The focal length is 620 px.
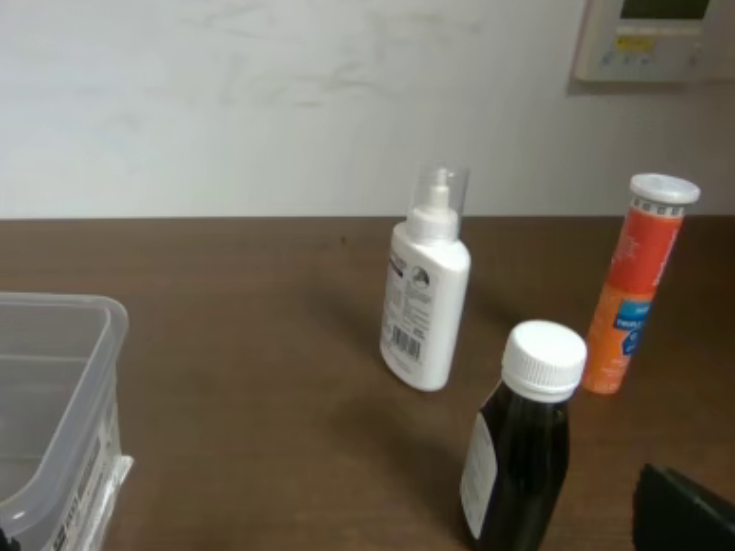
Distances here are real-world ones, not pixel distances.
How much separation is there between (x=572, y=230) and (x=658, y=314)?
6.30 inches

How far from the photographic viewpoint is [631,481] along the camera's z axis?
1.142 ft

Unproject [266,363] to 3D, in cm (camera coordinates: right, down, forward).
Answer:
(-6.8, 5.9, 40.5)

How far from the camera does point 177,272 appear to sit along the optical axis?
0.502m

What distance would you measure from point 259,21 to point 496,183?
288 millimetres

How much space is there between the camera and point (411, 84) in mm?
592

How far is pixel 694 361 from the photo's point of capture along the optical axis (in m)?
0.461

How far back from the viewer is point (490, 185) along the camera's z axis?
0.660 meters

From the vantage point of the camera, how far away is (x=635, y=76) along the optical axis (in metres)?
0.637

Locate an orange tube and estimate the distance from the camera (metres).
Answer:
[633, 285], 0.381 metres

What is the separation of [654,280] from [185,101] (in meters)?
0.410

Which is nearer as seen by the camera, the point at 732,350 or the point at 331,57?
the point at 732,350

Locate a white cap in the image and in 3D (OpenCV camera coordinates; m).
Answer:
(544, 360), at (0.066, 0.032, 0.245)

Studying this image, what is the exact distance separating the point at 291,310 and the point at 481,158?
28.4 cm

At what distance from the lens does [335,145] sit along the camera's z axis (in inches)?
23.78

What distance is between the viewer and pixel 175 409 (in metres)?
0.356

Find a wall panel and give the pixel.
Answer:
[696, 14]

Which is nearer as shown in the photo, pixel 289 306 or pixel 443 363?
pixel 443 363

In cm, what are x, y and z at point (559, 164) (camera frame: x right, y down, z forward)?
(19.4, -11.4, 66.4)

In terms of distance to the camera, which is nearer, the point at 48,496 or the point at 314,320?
the point at 48,496

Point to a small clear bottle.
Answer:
[426, 301]
